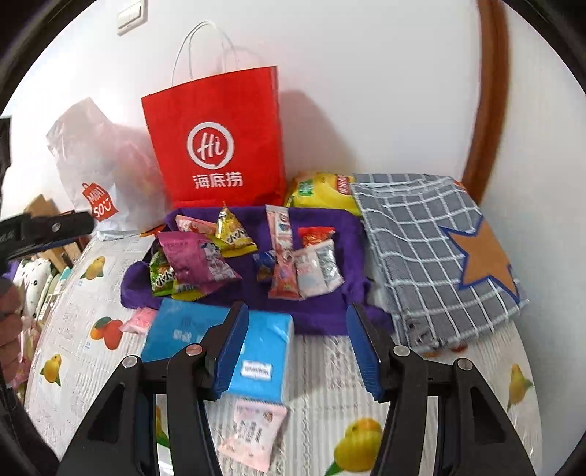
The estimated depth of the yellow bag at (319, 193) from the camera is 401 millimetres.
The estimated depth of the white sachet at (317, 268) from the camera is 296 millimetres.
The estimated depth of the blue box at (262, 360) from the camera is 178 millimetres.
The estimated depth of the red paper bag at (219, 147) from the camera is 317 millimetres.
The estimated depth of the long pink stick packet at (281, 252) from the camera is 284 millimetres.
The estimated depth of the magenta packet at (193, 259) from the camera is 259 millimetres.
